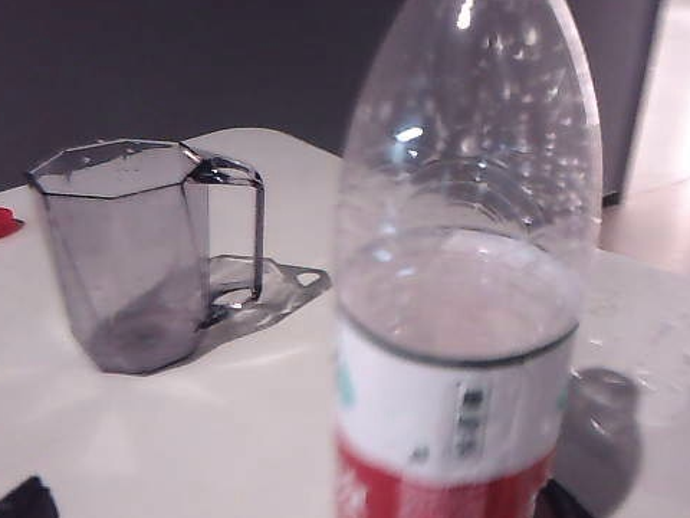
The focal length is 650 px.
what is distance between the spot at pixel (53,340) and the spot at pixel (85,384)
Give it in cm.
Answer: It comes to 5.0 cm.
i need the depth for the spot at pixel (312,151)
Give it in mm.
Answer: Approximately 649 mm.
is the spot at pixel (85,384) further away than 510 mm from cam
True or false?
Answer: False.
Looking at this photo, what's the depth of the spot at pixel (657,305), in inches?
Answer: Around 15.9 in.
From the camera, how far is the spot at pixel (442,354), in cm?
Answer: The spot at pixel (442,354) sits about 14.7 cm away.
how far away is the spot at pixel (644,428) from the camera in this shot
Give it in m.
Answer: It's roughly 0.310 m from the lens.
